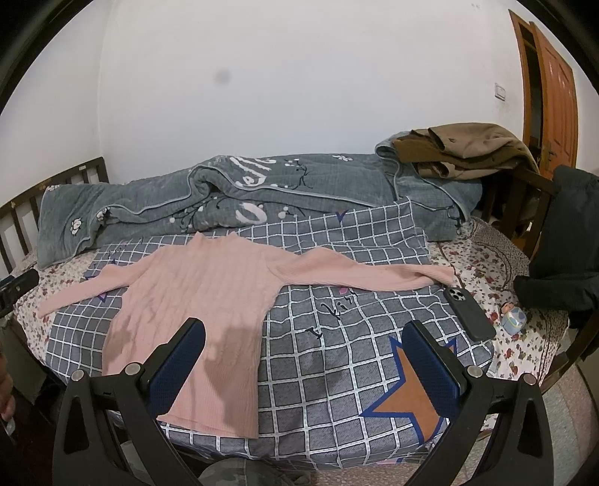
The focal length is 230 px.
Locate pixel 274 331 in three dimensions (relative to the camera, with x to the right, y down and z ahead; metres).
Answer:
(-0.047, 0.126, 0.360)

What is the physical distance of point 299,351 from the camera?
325mm

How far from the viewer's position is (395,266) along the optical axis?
1.615ft

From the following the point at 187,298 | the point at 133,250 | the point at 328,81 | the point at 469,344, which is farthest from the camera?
the point at 328,81

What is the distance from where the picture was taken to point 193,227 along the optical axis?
2.221 ft

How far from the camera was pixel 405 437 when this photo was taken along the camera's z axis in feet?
0.720

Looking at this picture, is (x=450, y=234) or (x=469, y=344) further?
(x=450, y=234)

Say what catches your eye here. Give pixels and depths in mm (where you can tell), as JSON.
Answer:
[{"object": "small toy", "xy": [513, 320]}, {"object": "black phone", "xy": [468, 314], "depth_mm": 357}]

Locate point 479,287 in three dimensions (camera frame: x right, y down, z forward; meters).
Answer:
(0.422, 0.079, 0.434)

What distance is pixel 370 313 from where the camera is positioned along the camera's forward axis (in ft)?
1.241

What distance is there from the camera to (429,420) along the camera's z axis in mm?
228

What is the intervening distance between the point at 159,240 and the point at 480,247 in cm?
102.3

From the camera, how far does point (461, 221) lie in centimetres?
62.8

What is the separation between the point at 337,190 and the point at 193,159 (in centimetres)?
75.9

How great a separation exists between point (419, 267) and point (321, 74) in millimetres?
897

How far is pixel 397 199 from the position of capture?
64.8 cm

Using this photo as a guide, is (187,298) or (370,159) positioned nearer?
(187,298)

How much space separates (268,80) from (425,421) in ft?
3.941
